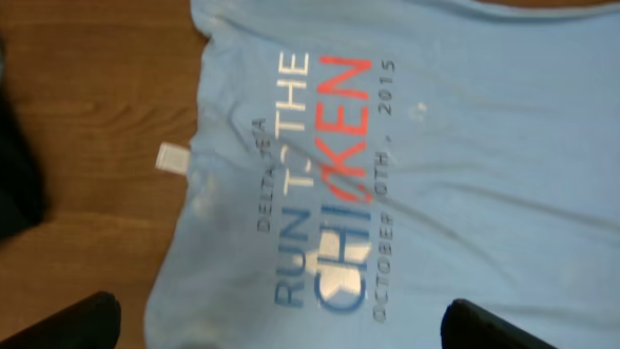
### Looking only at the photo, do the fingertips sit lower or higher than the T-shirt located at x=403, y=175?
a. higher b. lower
b.

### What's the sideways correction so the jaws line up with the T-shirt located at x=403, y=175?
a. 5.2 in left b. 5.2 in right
b.

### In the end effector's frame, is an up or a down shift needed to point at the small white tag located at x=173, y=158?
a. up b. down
b.

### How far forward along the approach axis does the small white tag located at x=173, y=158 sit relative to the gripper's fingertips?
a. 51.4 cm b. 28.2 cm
b.

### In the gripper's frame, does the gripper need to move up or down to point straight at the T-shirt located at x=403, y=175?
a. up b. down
b.

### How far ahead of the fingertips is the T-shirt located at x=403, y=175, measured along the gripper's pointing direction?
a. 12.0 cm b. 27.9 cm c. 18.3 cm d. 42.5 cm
b.

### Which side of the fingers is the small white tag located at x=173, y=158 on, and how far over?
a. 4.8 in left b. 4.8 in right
a.

